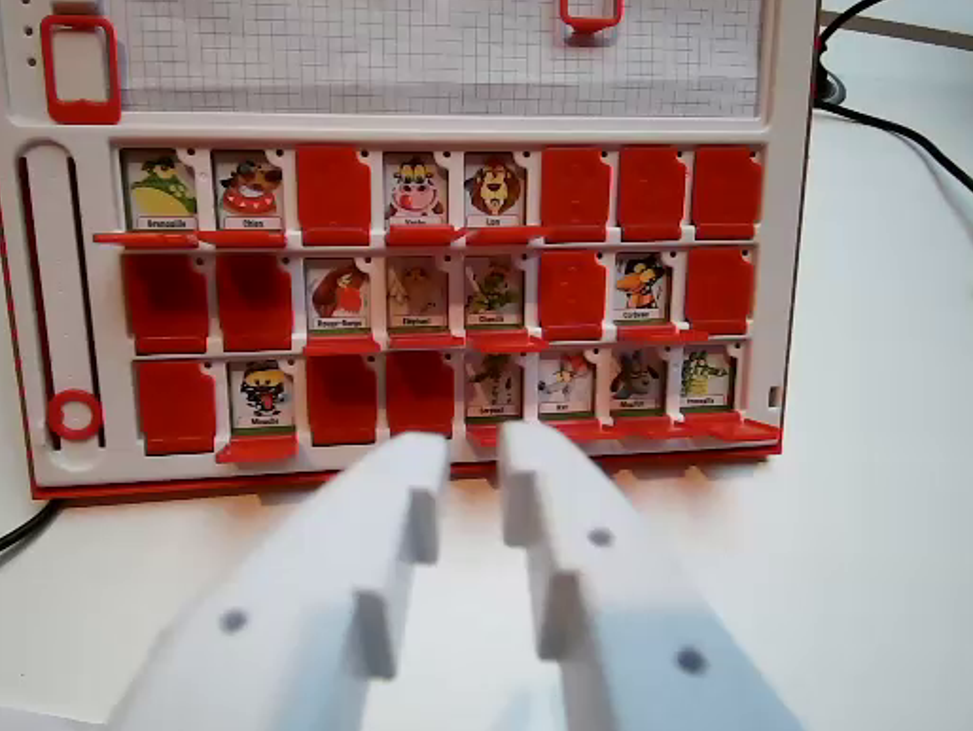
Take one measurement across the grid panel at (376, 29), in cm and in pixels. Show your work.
True span: about 23.6 cm
Endpoints: (115, 26), (758, 34)
Span in pixels = sqrt((758 - 115)^2 + (34 - 26)^2) = 643 px
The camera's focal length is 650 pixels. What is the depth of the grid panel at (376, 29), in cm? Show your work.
Distance = focal length * true span / span in pixels = 650 * 23.6 / 643 = 23.9 cm
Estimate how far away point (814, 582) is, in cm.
26.2
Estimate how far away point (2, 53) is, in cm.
22.2
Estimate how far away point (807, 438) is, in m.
0.30
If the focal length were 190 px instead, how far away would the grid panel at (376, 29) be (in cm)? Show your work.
Distance = focal length * true span / span in pixels = 190 * 23.6 / 643 = 7.0 cm
